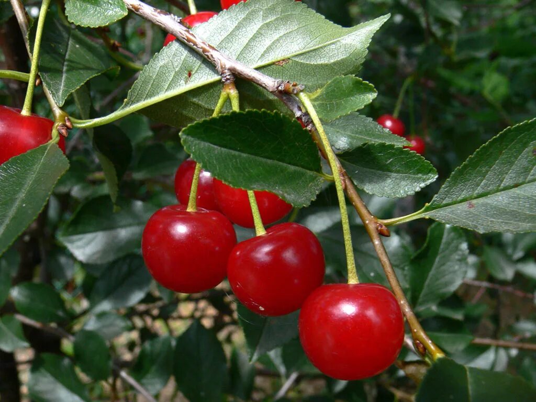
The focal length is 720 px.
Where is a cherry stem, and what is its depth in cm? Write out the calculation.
Pixel: (338, 187)
Endpoints: (303, 92), (357, 282)
Apparent size = √((357 − 303)² + (282 − 92)²) = 198 px
True size ≈ 3.9 cm
Depth = focal length × true size ÷ apparent size = 720 × 3.9 ÷ 198 = 14.2 cm
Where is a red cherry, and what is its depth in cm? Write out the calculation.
Pixel: (351, 330)
Endpoints: (298, 327), (403, 332)
Apparent size = √((403 − 298)² + (332 − 327)²) = 105 px
True size ≈ 2.0 cm
Depth = focal length × true size ÷ apparent size = 720 × 2.0 ÷ 105 = 13.7 cm
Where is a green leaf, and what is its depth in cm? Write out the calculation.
Pixel: (258, 153)
Endpoints: (182, 130), (323, 179)
Apparent size = √((323 − 182)² + (179 − 130)²) = 149 px
True size ≈ 2.8 cm
Depth = focal length × true size ÷ apparent size = 720 × 2.8 ÷ 149 = 13.5 cm
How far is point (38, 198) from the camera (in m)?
0.134
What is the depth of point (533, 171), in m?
0.143
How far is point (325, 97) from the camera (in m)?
0.146
